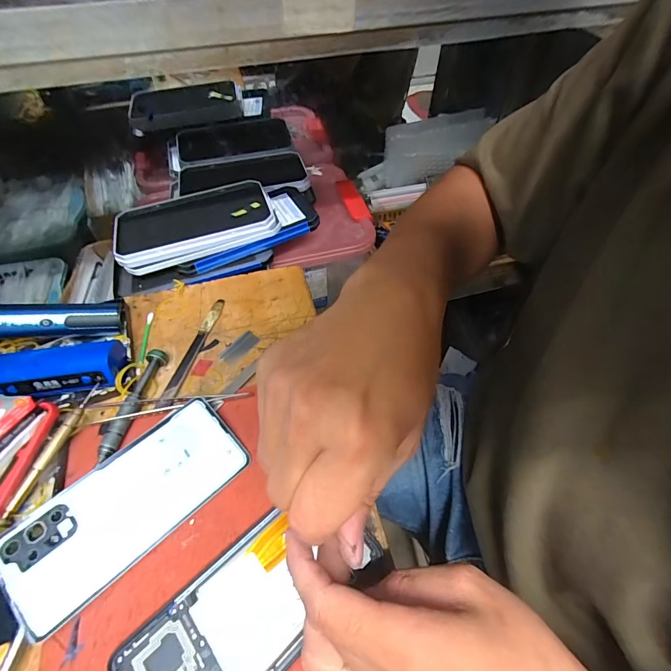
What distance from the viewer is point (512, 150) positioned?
294 millimetres

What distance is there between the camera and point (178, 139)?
543 millimetres

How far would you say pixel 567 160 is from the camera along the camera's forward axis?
0.256 m

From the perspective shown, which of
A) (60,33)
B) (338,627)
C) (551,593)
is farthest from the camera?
(551,593)

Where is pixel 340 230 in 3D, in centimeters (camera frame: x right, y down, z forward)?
(0.7, -14.1, 49.3)

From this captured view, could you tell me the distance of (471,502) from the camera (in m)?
0.359

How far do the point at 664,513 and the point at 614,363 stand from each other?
96mm

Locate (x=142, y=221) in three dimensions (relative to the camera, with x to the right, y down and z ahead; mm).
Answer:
(-227, -133, 430)

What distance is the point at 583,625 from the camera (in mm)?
281

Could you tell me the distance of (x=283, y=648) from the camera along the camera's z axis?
0.212m

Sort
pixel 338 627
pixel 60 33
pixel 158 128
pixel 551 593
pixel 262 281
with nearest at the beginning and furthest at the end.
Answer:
pixel 338 627 < pixel 60 33 < pixel 551 593 < pixel 262 281 < pixel 158 128

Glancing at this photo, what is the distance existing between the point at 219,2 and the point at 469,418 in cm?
40.1

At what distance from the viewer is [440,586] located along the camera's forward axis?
18.9 centimetres

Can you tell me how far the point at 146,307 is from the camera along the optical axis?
0.374 metres

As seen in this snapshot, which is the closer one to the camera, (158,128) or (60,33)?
(60,33)

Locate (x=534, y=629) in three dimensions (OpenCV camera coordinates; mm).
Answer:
(93, 137, 171)

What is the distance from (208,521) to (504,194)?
0.339 meters

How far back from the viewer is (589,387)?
0.264 meters

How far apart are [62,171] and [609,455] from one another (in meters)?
0.968

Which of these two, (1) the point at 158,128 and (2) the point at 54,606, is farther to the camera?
(1) the point at 158,128

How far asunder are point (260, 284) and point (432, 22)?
262 mm

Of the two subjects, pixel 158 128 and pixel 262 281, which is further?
pixel 158 128

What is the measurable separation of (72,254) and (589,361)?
2.181ft
